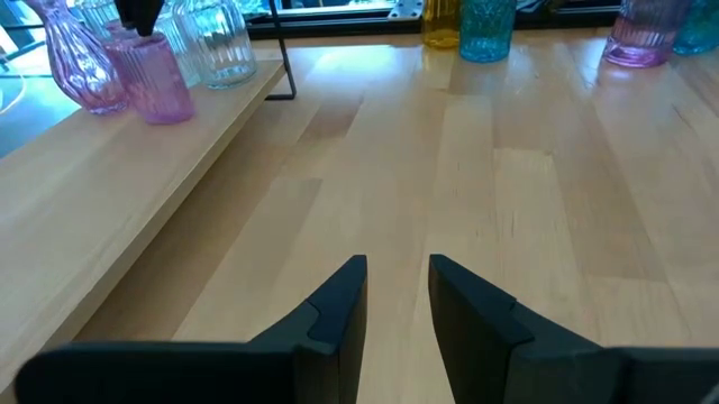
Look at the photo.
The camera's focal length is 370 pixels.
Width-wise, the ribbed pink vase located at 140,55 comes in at 2 in.
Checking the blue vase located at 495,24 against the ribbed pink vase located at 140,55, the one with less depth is the ribbed pink vase.
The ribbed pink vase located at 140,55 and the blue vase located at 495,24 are 15 in apart.
